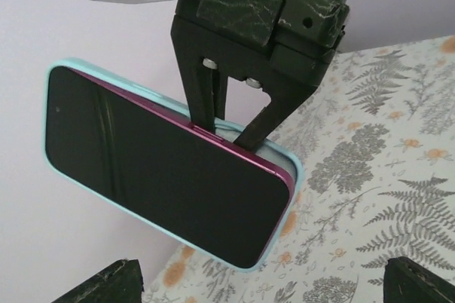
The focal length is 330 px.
Q1. Coming at the dark phone at pixel (126, 146) from the side opposite the gripper: is that from the right or left in the image?
A1. left

Q2. Which side of the image, right or left, is farther from the dark phone at pixel (126, 146)?
A2. right

